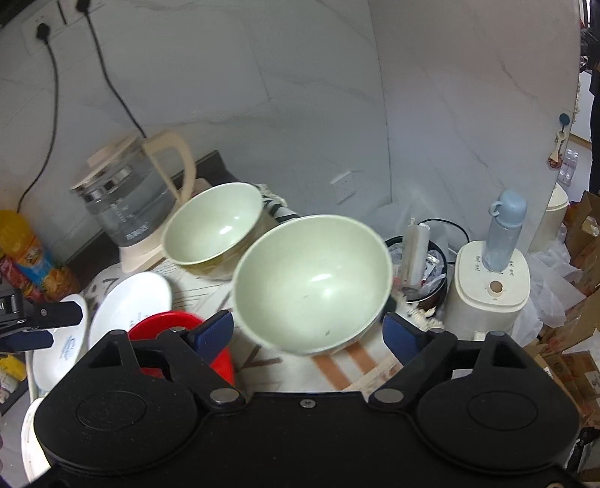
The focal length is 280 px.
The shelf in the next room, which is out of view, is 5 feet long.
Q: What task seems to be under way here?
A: The gripper seems to be handling a bowl on the counter.
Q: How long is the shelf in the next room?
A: 5 feet
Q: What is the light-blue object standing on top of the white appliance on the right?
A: It looks like a bottle or flask with a light-blue cap.
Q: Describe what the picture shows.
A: A black gripper is in front of a cluttered counter with pale green bowls, white plates, a red container, a clear kettle-like jug and a light-blue bottle, against a white marbled wall.
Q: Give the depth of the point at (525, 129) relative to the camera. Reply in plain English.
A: Roughly 45.6 cm.
